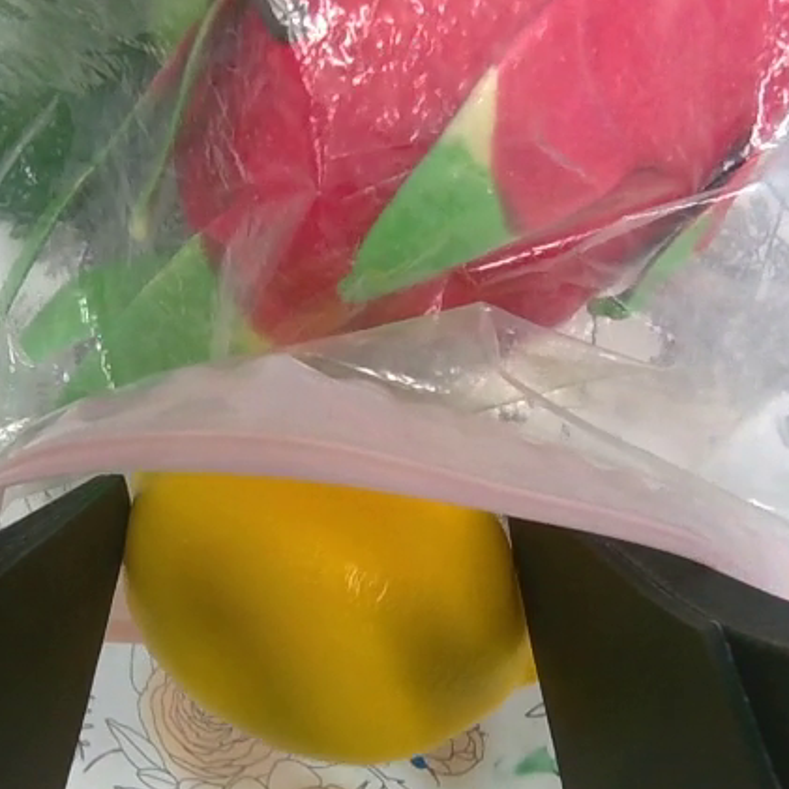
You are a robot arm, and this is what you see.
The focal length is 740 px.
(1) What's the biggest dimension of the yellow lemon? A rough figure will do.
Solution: 3 in.
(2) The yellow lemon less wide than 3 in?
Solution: Yes.
